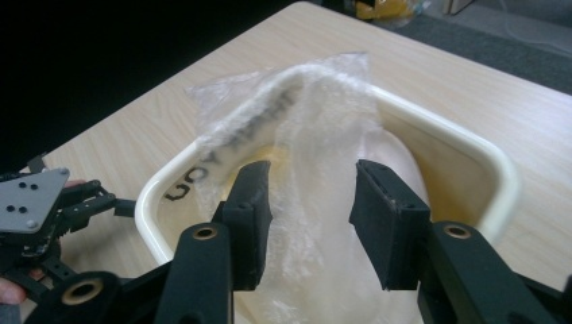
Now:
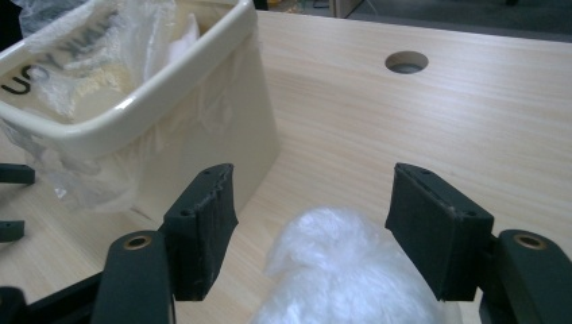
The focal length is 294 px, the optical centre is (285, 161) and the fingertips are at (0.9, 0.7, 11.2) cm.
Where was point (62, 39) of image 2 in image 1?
[229, 134]
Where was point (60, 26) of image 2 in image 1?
[230, 121]
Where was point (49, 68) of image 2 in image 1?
[209, 166]
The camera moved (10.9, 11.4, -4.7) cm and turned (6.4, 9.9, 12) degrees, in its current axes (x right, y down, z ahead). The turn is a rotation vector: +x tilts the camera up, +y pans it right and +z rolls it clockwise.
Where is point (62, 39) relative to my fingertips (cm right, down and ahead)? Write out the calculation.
Match in image 1: (229, 134)
Lens distortion: small
Corrected for the turn = (229, 134) rotated by (-6.4, -9.9, -12) degrees = (173, 185)
Shift in y = 185 - 39 = 146 px
Pixels from centre = 185 - 161 = 24 px
Depth = (focal length · move down - pixels from centre · move ahead) / shift = (294 · 11.4 - 24 · (-4.7)) / 146 = (3351.6 - (-112.8)) / 146 = 3464.4 / 146 = 23.7 cm
Right of the camera = (x - centre x) · depth / focal length = (62 - 285) · 23.7 / 294 = -18.0 cm
Down from the camera = (y - centre y) · depth / focal length = (39 - 161) · 23.7 / 294 = -9.8 cm
Offset = (right, down, depth) - fingertips = (-18.0, -9.8, 23.7) - (0.9, 0.7, 11.2) = (-18.9, -10.5, 12.5) cm
If I closed now, would that point be between the fingertips? no
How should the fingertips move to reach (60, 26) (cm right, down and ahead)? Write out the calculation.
Match in image 1: (230, 121)
Lens distortion: small
Corrected for the turn = (230, 121) rotated by (-6.4, -9.9, -12) degrees = (172, 171)
Shift in y = 171 - 26 = 145 px
Pixels from centre = 171 - 161 = 10 px
Depth = (focal length · move down - pixels from centre · move ahead) / shift = (294 · 11.4 - 10 · (-4.7)) / 145 = (3351.6 - (-47)) / 145 = 3398.6 / 145 = 23.4 cm
Right of the camera ≈ -18.1 cm
Down from the camera ≈ -10.9 cm
Offset = (right, down, depth) - fingertips = (-18.1, -10.9, 23.4) - (0.9, 0.7, 11.2) = (-19.0, -11.6, 12.2) cm
If I closed now, would that point be between the fingertips? no
